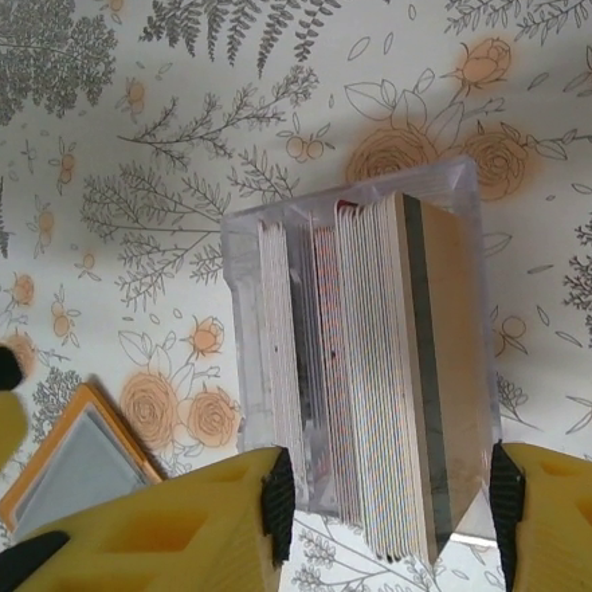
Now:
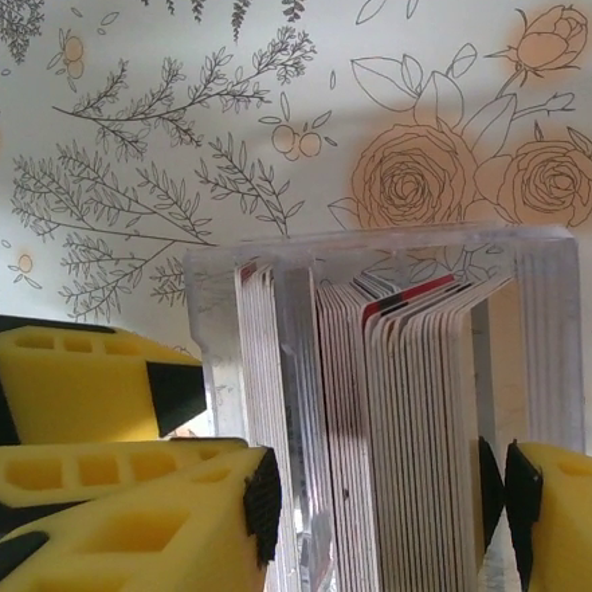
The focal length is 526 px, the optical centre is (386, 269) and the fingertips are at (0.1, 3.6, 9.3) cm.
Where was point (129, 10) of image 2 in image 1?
[180, 60]
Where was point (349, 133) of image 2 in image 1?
[344, 138]
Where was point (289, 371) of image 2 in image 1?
[295, 290]
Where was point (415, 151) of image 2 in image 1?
[392, 148]
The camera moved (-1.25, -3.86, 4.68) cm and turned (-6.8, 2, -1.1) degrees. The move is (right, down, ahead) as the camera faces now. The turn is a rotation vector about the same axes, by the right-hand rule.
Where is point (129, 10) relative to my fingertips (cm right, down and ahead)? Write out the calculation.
In image 1: (180, 60)
Lens distortion: small
Corrected for the turn = (180, 60) rotated by (6.8, -2, 1.1) degrees = (151, -25)
Parallax in y = -25 − 10 = -35 px
Pixels from centre = -25 − 269 = -294 px
Depth = (focal length × move down − pixels from centre × move ahead) / parallax = (526 × (-3.86) − (-294) × 4.68) / (-35) = (-2030.36 − (-1375.92)) / (-35) = -654.44 / (-35) = 18.7 cm
Right of the camera ≈ -9.2 cm
Down from the camera ≈ -9.3 cm
Offset = (right, down, depth) − fingertips = (-9.2, -9.3, 18.7) − (0.1, 3.6, 9.3) = (-9.3, -12.9, 9.4) cm
Would the fingertips close on that exact spot? no
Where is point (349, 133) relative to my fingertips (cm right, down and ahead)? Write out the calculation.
In image 1: (344, 138)
Lens distortion: small
Corrected for the turn = (344, 138) rotated by (6.8, -2, 1.1) degrees = (327, 68)
Parallax in y = 68 − 133 = -65 px
Pixels from centre = 68 − 269 = -201 px
Depth = (focal length × move down − pixels from centre × move ahead) / parallax = (526 × (-3.86) − (-201) × 4.68) / (-65) = (-2030.36 − (-940.68)) / (-65) = -1089.68 / (-65) = 16.8 cm
Right of the camera = (x − centre x) × depth / focal length = (349 − 386) × 16.8 / 526 = -1.2 cm
Down from the camera = (y − centre y) × depth / focal length = (133 − 269) × 16.8 / 526 = -4.3 cm
Offset = (right, down, depth) − fingertips = (-1.2, -4.3, 16.8) − (0.1, 3.6, 9.3) = (-1.3, -7.9, 7.5) cm
Would the fingertips close on that exact spot? no
